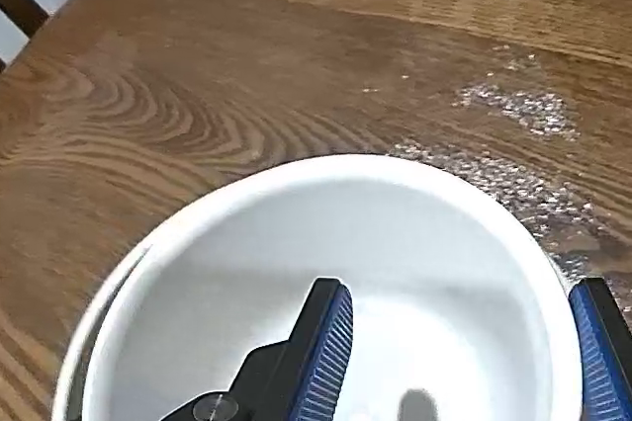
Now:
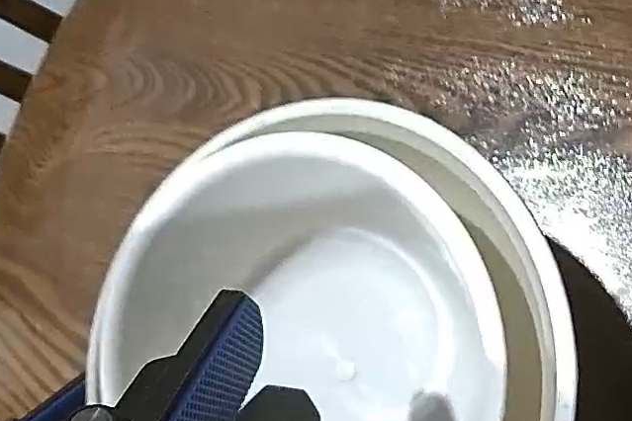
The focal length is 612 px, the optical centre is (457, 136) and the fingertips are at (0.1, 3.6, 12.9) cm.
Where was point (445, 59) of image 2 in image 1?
[463, 152]
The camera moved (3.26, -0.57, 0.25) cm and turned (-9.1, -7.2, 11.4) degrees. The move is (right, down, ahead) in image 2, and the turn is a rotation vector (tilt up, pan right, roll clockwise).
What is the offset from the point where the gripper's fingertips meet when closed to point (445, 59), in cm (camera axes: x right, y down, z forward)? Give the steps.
Same point in image 1: (463, 152)
Lens distortion: small
Corrected for the turn = (463, 152) rotated by (9.1, 7.2, -11.4) degrees = (534, 45)
Disparity in x = 534 − 445 = 89 px
Pixels from centre = 534 − 457 = 77 px
Depth = (focal length × move right − pixels from centre × move ahead) ÷ disparity = (612 × 3.26 − 77 × 0.25) ÷ 89 = (1995.12 − 19.25) ÷ 89 = 1975.87 ÷ 89 = 22.2 cm
Right of the camera = (x − centre x) × depth ÷ focal length = (445 − 457) × 22.2 ÷ 612 = -0.4 cm
Down from the camera = (y − centre y) × depth ÷ focal length = (59 − 136) × 22.2 ÷ 612 = -2.8 cm
From the fingertips = (right, down, depth) − fingertips = (-0.4, -2.8, 22.2) − (0.1, 3.6, 12.9) = (-0.5, -6.4, 9.3) cm
Would closing now pinch that exact spot? no
